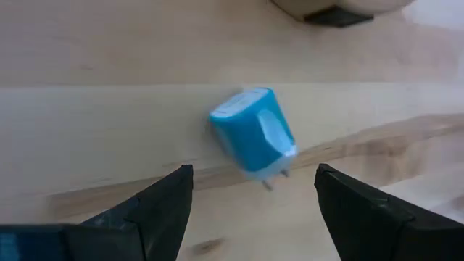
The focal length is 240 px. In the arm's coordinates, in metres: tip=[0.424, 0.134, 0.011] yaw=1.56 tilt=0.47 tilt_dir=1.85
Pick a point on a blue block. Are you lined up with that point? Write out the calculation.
Blue block: at (254, 130)
Where the gripper would land: (255, 173)
Error right in the picture ≈ -0.006 m
Error up in the picture ≈ 0.023 m
Picture right, in the arm's axes = (cos(yaw), sin(yaw)) = (cos(1.56), sin(1.56)) = (0.011, 1.000)
Picture up, in the arm's axes = (-sin(yaw), cos(yaw)) = (-1.000, 0.011)
Move = error right × picture right + error up × picture up = -0.006 × (0.011, 1.000) + 0.023 × (-1.000, 0.011) = (-0.023, -0.006) m
New position = tip + move = (0.424, 0.134) + (-0.023, -0.006) = (0.401, 0.128) m
Length of the move = √((-0.023)² + (-0.006)²) = 0.024 m
Lined up (within 0.02 m)? 0.024 ≥ 0.02, so no
